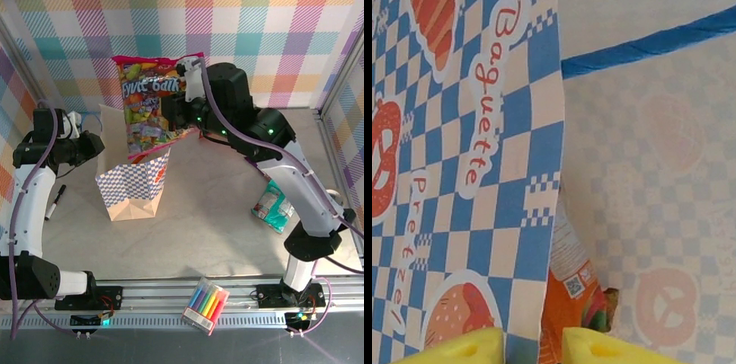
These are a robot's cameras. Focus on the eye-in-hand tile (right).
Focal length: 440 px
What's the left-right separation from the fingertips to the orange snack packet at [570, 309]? Right by 0.025 metres
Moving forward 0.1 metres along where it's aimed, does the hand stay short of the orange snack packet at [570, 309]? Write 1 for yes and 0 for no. 1
